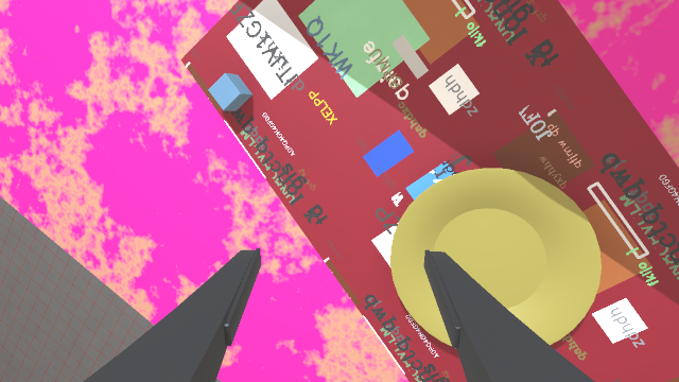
**does the gripper's pointing line pass within 50 millimeters of the cube
True or false?**
False

**how much further does the gripper need to advance to be level with the cube
Use mm.**
Looks like 243 millimeters.

**How much should the hand move in the plane at right angles to the fingers to point right at the point at <216, 61>? Use mm.**
114 millimeters left and 46 millimeters up, roughly.

**Is the tool tip left of the point at <155, 163>? True or false?**
False

**Determine the left-right offset of the plate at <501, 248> from the fingertips. Use mm.**
Just about 126 millimeters right.

**Check: the point at <181, 224> lies to the left of the end effector? True or false?**
True

**What is the depth value of the plate? Use mm.**
Maybe 328 millimeters.

**fingertips to the point at <181, 224>, forward component along the tool axis only? Use mm.**
That'd be 265 millimeters.

